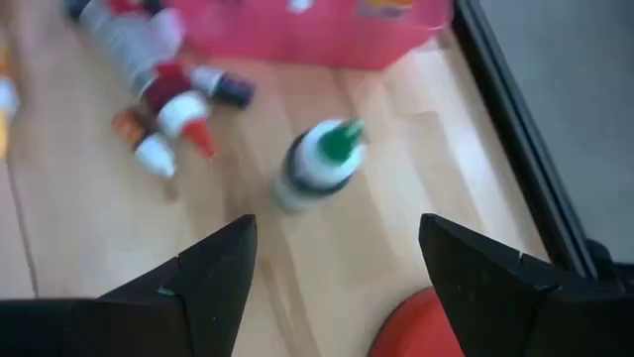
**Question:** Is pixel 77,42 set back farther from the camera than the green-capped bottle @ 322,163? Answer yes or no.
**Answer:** yes

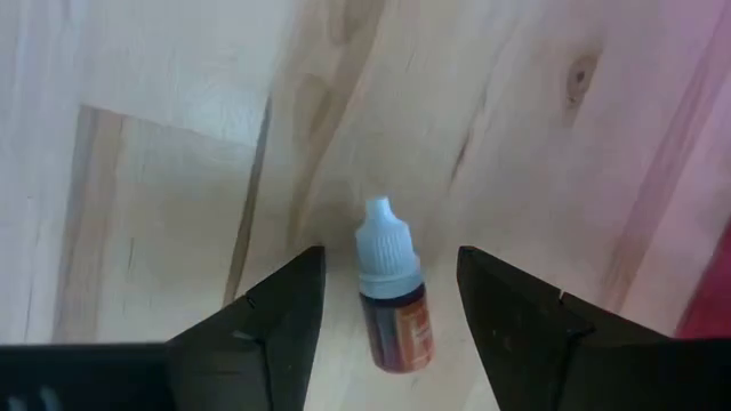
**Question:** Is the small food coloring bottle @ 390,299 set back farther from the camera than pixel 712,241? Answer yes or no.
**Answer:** no

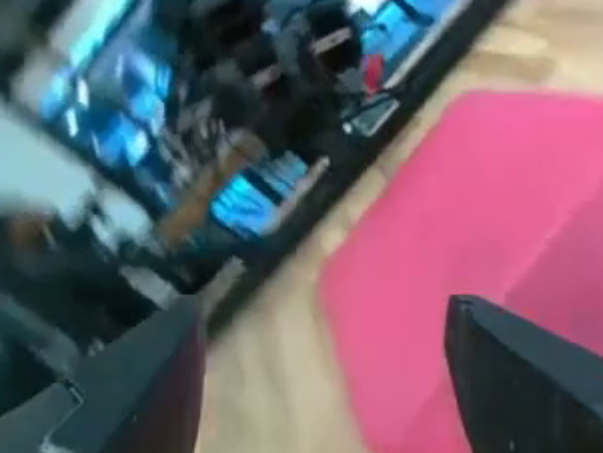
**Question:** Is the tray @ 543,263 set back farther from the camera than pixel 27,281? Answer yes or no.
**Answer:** no

